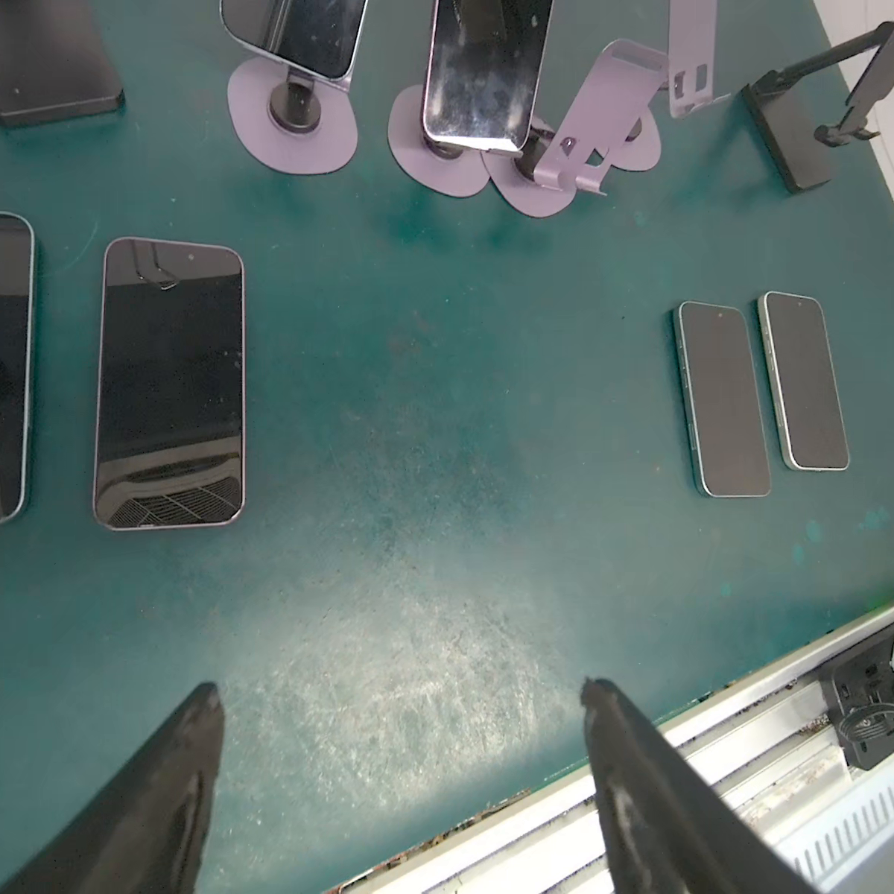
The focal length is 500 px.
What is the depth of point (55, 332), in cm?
26.4
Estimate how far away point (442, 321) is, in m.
0.341
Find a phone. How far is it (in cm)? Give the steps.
Position in the image: (168, 479)
Opposite edges: (167, 526), (178, 242)
Apparent span = sqrt((178 - 167)**2 + (526 - 242)**2) = 284 px
Real span ~ 14.8 cm
Distance from the camera = focal length * real span / apparent span = 500 * 14.8 / 284 = 26.1 cm
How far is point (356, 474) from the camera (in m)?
0.300
